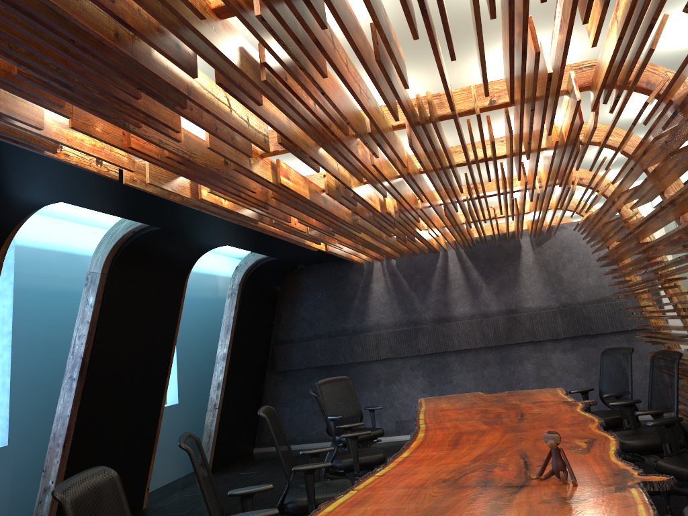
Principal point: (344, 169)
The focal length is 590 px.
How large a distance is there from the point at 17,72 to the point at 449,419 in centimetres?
487

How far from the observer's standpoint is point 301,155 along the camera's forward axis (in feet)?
13.5

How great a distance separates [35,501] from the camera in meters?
6.28

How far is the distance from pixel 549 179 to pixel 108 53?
4.47m

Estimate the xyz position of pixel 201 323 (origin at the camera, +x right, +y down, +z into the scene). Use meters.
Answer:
(-2.49, 2.70, 10.33)

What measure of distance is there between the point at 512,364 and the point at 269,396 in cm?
423

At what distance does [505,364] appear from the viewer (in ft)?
31.1

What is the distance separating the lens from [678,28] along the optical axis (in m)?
4.35

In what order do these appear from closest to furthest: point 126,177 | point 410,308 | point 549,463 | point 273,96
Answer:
1. point 273,96
2. point 549,463
3. point 126,177
4. point 410,308

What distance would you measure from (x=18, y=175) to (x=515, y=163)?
4.10m

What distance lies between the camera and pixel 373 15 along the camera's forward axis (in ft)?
7.93

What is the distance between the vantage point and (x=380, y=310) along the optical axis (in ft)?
33.6

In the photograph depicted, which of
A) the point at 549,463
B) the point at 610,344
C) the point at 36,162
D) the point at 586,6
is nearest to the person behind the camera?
the point at 586,6

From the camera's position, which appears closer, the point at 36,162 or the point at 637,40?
the point at 637,40

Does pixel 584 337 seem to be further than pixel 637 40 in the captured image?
Yes

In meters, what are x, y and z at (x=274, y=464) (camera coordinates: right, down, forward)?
(-1.06, 4.48, 8.95)

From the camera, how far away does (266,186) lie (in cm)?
475

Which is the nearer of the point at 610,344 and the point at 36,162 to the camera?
the point at 36,162

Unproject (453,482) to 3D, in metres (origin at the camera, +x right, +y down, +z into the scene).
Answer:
(0.62, 1.77, 3.33)

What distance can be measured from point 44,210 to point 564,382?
786 cm

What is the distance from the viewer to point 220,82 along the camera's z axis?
284 cm

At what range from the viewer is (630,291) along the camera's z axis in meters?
7.14

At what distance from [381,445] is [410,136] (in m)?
7.07
